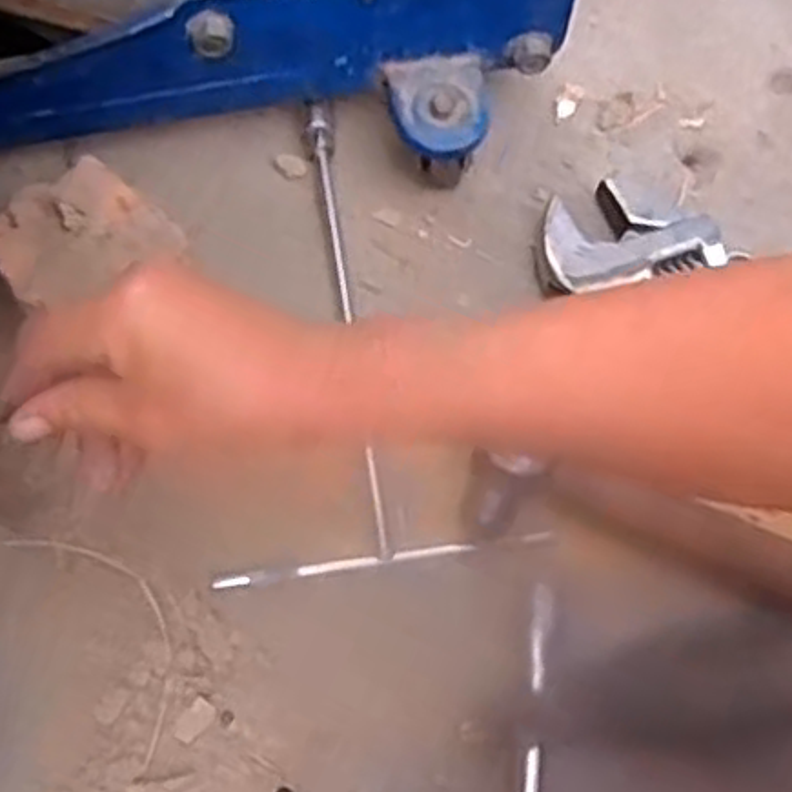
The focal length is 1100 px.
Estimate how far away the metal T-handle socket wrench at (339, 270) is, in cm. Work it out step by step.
Edges: (314, 102), (547, 542)
Physical span across the view ≈ 27.6 cm
Apparent span = √((547 - 314)² + (542 - 102)²) = 498 px
Distance = focal length × physical span / apparent span = 1100 × 27.6 / 498 = 61.0 cm
